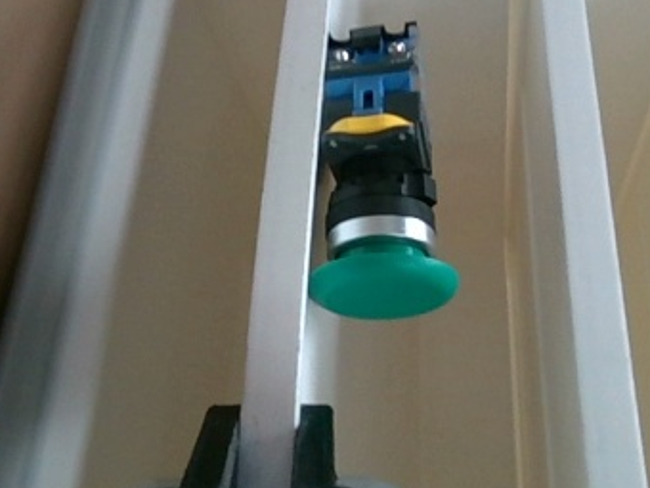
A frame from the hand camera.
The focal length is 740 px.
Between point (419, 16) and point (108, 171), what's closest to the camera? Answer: Point (108, 171) sits closer.
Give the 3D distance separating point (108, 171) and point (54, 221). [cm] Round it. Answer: Roughly 2 cm in a straight line.
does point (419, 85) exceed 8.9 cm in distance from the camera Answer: yep
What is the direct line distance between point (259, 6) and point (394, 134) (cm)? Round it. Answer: Estimated: 13 cm.
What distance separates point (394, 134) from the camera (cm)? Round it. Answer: About 18 cm from the camera.
